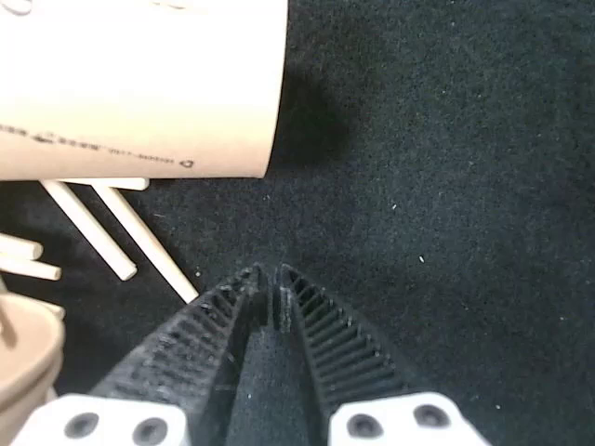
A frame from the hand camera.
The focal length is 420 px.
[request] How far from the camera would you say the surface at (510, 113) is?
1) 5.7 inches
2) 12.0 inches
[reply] 1) 5.7 inches
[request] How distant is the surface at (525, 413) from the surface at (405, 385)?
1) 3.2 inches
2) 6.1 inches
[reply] 1) 3.2 inches
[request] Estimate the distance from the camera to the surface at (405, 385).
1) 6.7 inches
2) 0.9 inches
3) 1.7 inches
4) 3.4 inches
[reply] 4) 3.4 inches
